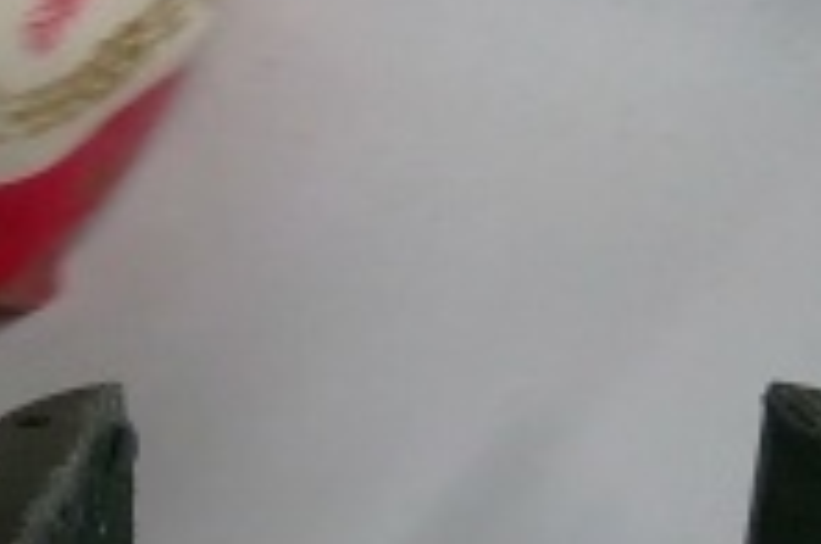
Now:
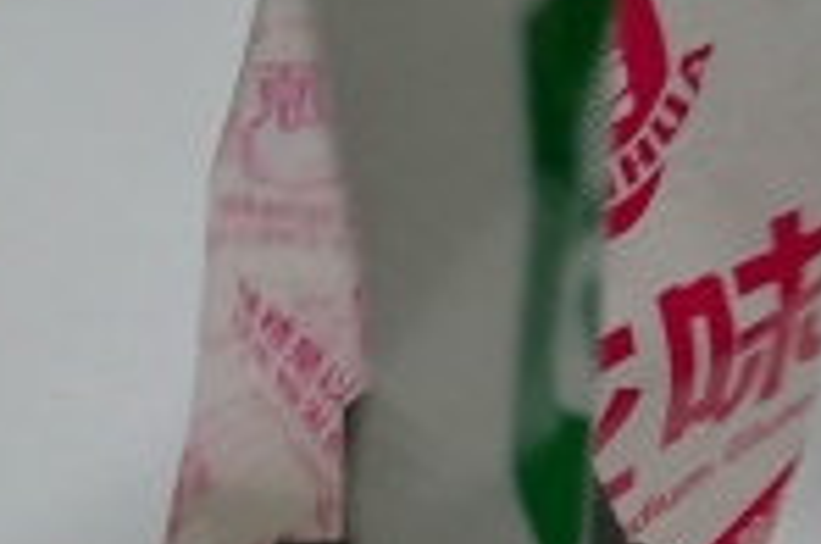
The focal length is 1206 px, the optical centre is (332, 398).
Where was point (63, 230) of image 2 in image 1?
out of view
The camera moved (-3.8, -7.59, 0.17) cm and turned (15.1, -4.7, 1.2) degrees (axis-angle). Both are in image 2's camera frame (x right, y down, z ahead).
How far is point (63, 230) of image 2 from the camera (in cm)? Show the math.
In image 1: out of view, so can't triangulate
Depth ~ 33.4 cm
